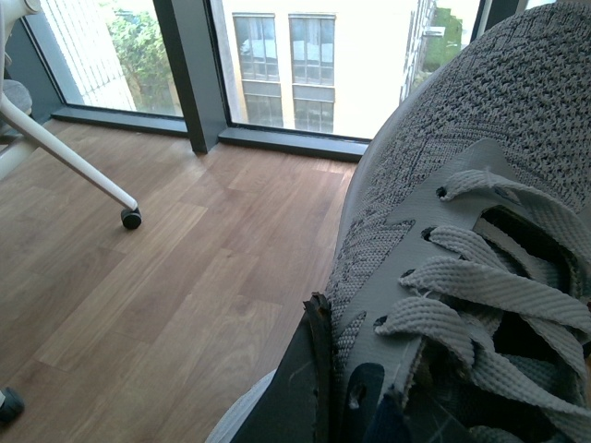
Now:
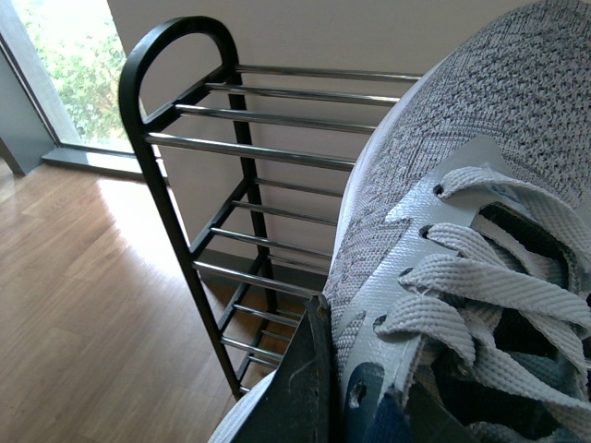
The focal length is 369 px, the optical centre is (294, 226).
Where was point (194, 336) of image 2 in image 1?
hidden
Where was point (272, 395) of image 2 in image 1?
on the gripper
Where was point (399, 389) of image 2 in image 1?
on the gripper
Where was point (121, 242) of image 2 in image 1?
hidden
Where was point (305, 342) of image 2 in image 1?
on the gripper
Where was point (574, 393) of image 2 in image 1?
on the gripper
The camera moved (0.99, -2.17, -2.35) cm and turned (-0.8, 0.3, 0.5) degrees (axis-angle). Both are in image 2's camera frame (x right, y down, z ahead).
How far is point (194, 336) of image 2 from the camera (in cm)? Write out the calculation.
Same point in image 1: hidden, so can't triangulate
Depth by eye ~ 93.4 cm
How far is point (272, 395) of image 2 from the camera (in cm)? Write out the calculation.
Same point in image 1: it moves with the camera, so can't triangulate
Depth by eye ~ 6.2 cm
